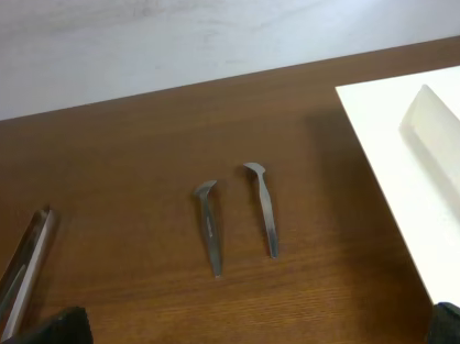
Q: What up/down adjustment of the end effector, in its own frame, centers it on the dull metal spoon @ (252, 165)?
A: 6.7 cm down
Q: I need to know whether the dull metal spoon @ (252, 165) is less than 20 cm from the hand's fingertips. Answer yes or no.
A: no
